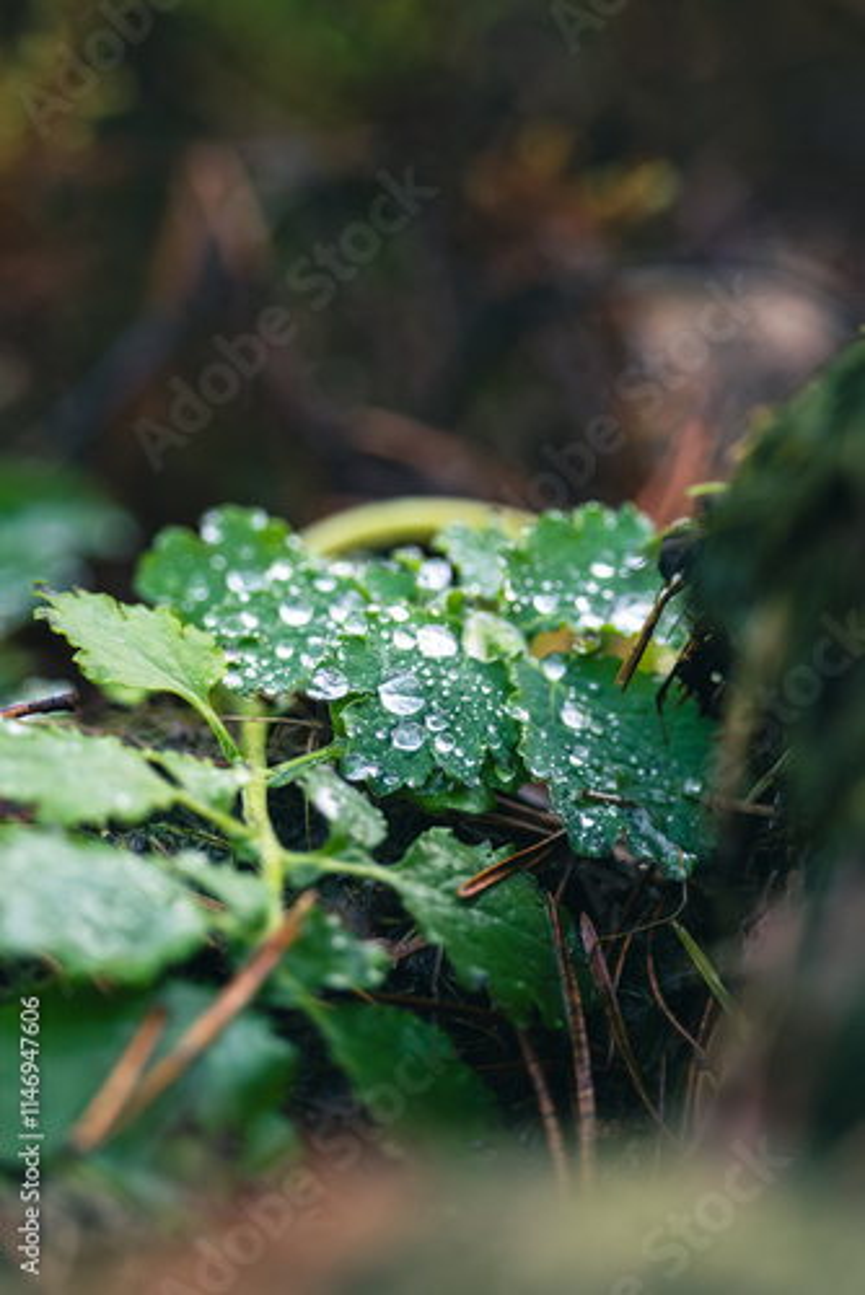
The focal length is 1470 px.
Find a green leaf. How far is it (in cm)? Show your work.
Pixel: (252, 596)
Edge pixels: (159, 537), (330, 643)
Size in the image = sqrt((330 - 159)^2 + (643 - 537)^2) = 201 px
Actual size ≈ 3.1 cm
Distance = focal length * actual size / size in the image = 1470 * 3.1 / 201 = 22.7 cm
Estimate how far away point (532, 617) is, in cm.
22.7
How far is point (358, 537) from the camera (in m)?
0.309
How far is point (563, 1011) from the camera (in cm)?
18.9
